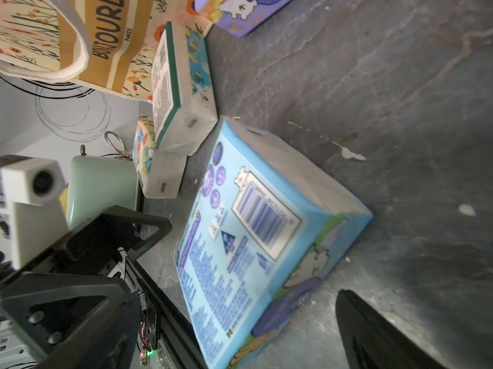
Q: After exchanging the positions of the purple pack at (238,16) and the light blue pack at (278,220), would the camera see the light blue pack at (278,220) as the nearer of the two?
A: no
Q: Suppose a sound pulse were emitted from the camera. Which would it hit later, the purple pack at (238,16) or the light blue pack at (278,220)?
A: the purple pack
